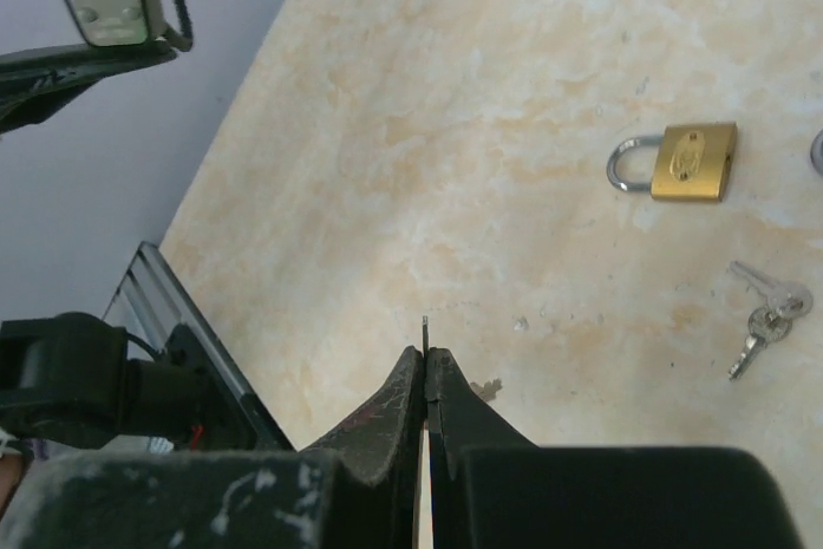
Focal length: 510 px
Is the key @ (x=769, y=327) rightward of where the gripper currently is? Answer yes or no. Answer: yes
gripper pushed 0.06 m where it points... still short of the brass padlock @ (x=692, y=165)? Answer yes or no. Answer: yes
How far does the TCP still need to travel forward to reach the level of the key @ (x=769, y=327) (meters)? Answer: ~0.041 m
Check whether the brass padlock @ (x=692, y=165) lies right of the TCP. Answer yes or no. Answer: yes
